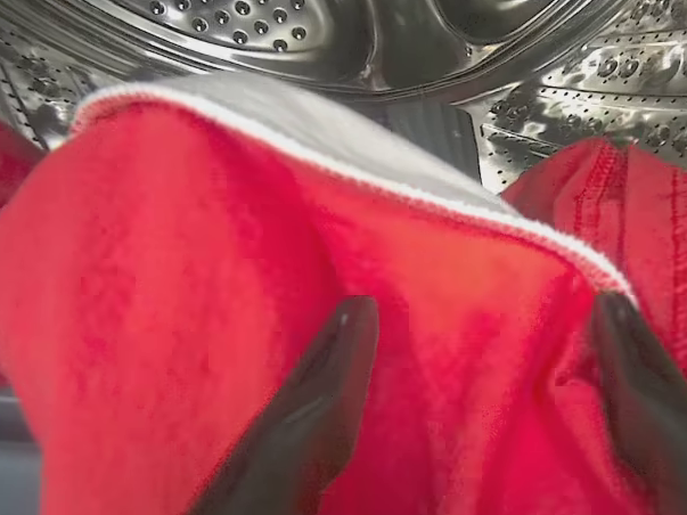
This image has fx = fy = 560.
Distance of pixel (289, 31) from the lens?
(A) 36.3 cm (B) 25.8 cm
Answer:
(A)
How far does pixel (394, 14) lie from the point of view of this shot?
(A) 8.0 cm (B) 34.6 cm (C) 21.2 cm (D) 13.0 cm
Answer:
(B)
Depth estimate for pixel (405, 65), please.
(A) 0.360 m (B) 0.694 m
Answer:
(A)
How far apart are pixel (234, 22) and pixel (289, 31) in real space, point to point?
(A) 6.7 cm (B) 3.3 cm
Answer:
(B)
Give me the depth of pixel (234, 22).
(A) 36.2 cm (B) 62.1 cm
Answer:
(A)
